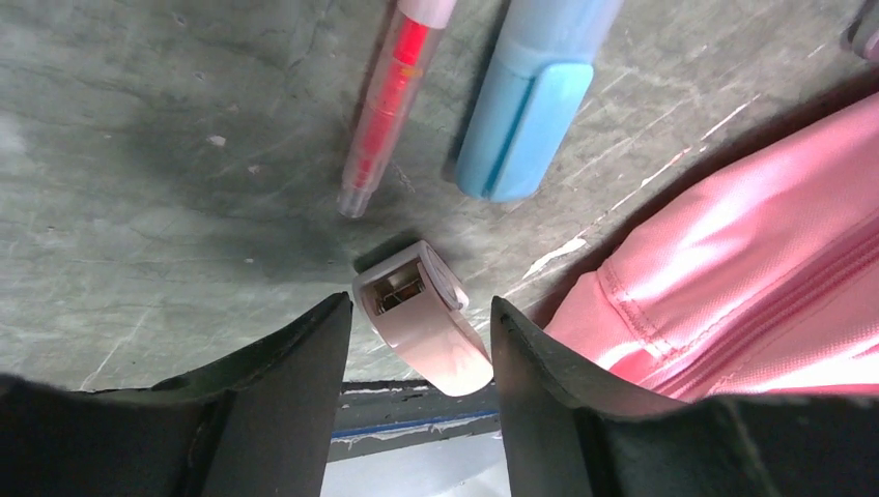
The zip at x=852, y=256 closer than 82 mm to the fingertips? No.
